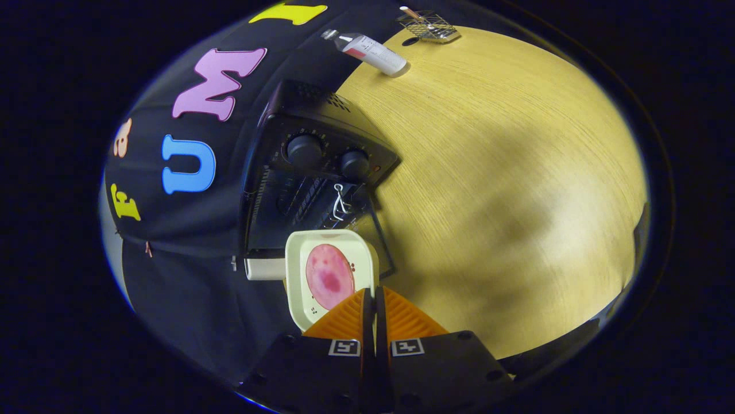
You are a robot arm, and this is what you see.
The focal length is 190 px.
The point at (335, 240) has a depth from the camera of eight inches.
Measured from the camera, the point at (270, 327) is twenty-four inches away.
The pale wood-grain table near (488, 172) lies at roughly seven inches from the camera.
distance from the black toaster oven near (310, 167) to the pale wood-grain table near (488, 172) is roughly seven inches
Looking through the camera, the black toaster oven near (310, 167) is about seven inches away.
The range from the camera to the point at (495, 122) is six inches.
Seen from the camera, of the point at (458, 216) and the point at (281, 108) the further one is the point at (458, 216).
